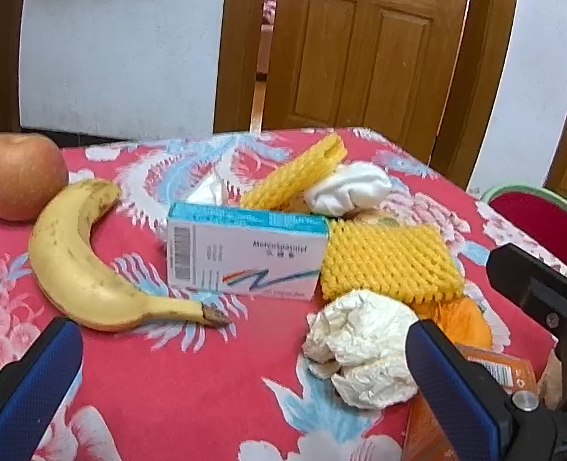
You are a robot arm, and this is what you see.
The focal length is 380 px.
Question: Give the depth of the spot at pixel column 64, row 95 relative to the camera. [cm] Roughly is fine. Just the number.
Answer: 130

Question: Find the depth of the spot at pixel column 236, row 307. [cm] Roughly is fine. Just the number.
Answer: 22

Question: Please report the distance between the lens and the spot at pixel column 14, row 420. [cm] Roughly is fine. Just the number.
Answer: 6

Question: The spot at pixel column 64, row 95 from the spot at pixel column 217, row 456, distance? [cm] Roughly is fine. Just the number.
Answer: 158

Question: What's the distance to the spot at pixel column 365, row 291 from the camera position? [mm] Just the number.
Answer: 179

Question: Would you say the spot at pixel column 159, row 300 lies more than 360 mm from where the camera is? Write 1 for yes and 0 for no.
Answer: 0

